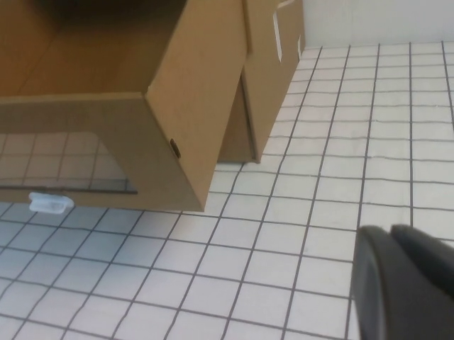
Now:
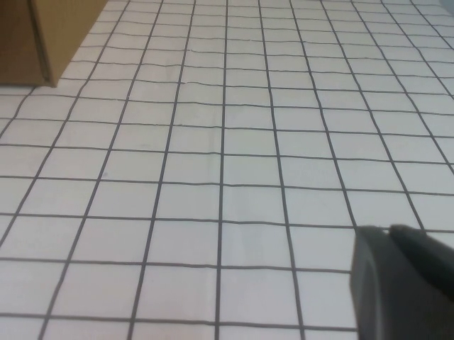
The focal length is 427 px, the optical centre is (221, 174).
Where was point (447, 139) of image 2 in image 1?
out of view
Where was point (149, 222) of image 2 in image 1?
[347, 300]
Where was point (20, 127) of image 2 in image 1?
[236, 201]
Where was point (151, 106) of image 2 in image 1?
[341, 182]
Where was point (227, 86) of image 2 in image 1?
[414, 159]
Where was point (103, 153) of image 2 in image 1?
[302, 229]
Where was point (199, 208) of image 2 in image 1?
hidden
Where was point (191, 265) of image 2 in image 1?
out of view
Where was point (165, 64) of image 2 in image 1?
[351, 136]
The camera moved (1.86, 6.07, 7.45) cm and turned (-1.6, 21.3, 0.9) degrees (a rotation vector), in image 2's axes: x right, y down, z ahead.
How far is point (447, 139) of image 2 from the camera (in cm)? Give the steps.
Match in image 1: out of view, so can't triangulate
Estimated depth ≈ 38.3 cm
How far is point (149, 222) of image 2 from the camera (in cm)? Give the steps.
Match in image 1: (347, 300)
Lens distortion: small
Without the rotation = (347, 300) rotated by (1.6, -21.3, -0.9) degrees = (186, 282)
Shift in y = 282 - 222 = 60 px
Pixels from centre = 282 - 174 = 108 px
Depth = (focal length * move down - pixels from centre * move ahead) / shift = (427 * 6.07 - 108 * 7.45) / 60 = (2591.89 - 804.6) / 60 = 1787.29 / 60 = 29.8 cm
